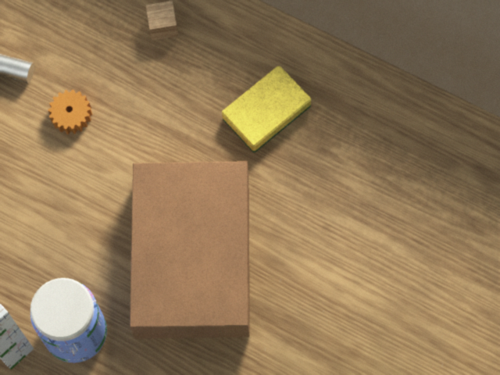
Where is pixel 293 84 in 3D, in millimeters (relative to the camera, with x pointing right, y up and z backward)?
(55, 129, -2050)

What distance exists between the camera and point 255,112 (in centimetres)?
204.0

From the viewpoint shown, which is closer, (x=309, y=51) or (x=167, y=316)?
(x=167, y=316)

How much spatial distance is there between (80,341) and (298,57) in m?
0.48

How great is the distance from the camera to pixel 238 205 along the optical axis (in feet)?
6.45

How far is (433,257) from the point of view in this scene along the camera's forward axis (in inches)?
78.64

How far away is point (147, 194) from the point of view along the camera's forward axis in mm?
1973

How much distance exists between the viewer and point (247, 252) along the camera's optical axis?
194.5cm

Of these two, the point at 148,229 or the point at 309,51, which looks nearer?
the point at 148,229

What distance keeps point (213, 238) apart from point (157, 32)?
0.985ft

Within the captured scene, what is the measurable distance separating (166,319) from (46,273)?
0.18 m

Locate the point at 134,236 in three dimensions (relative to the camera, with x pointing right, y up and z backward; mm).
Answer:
(-138, -59, -1957)

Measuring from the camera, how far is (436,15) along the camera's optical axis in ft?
7.12

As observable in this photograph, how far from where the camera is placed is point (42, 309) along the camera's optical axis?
1.87 metres

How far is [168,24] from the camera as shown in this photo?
6.797 feet

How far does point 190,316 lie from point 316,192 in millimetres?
238
